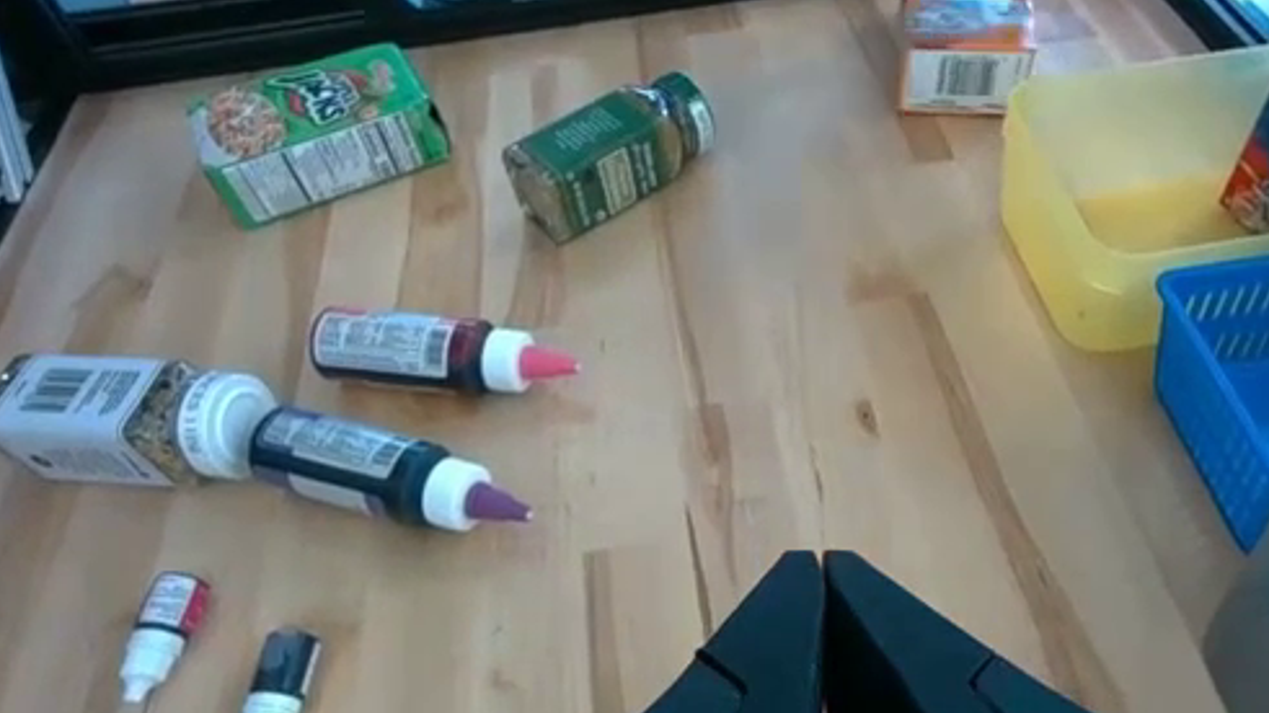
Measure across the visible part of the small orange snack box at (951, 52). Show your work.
Physical span ≈ 7.0 cm
Opposite edges: (903, 52), (1032, 52)
Span in the image = 1032 - 903 = 129 px
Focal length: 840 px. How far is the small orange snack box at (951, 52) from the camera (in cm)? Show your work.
Distance from the camera = focal length * physical span / span in the image = 840 * 7.0 / 129 = 45.6 cm
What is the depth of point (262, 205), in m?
0.46
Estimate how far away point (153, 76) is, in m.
0.55
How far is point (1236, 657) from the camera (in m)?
0.28
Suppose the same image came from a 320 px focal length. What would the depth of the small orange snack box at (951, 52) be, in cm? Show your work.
Distance from the camera = focal length * physical span / span in the image = 320 * 7.0 / 129 = 17.4 cm
